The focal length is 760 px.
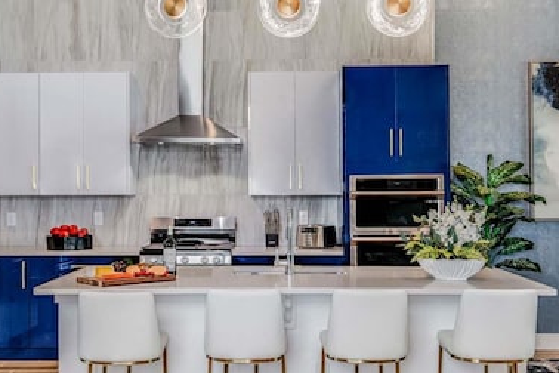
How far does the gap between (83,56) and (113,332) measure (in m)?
3.58

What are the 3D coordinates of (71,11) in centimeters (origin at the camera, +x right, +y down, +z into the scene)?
(-176, -148, 643)

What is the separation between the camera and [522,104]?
6309 mm

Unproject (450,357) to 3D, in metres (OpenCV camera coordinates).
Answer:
(0.87, 0.87, 3.87)

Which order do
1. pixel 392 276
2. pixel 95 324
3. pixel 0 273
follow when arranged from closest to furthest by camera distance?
pixel 95 324 → pixel 392 276 → pixel 0 273

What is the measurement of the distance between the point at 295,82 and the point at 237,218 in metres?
1.24

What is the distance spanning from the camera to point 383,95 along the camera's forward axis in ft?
19.1

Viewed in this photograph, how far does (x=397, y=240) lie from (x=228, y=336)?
2540 mm

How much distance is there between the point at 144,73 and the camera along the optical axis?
643 cm

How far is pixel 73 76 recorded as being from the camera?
6097 mm

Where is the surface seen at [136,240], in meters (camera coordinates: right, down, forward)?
(-1.21, 0.46, 6.43)

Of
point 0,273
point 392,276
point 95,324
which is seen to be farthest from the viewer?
point 0,273

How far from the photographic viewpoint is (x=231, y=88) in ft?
21.0

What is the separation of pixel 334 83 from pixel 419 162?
3.10ft

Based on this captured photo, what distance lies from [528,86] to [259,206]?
2414 mm

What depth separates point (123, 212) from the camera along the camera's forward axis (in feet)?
21.1

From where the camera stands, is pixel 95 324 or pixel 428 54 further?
pixel 428 54

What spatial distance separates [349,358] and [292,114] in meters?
2.97

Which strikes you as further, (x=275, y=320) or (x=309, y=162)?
(x=309, y=162)

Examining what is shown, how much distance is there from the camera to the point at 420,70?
580cm

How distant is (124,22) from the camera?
6.42 meters

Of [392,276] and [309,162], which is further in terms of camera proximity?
[309,162]

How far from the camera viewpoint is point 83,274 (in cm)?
430
